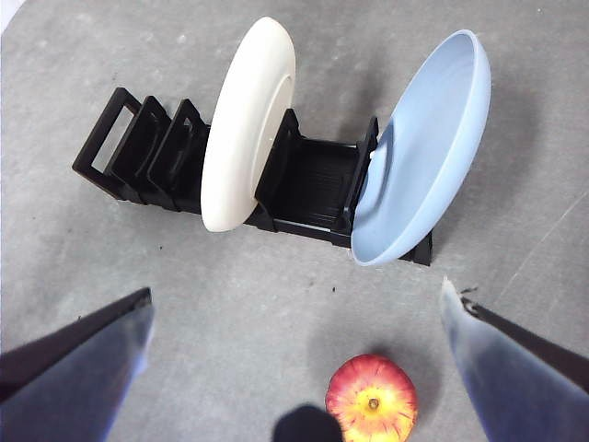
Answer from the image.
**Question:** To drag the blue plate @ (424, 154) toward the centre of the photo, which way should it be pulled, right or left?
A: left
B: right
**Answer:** A

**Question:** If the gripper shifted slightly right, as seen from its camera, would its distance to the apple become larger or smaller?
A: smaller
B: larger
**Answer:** A

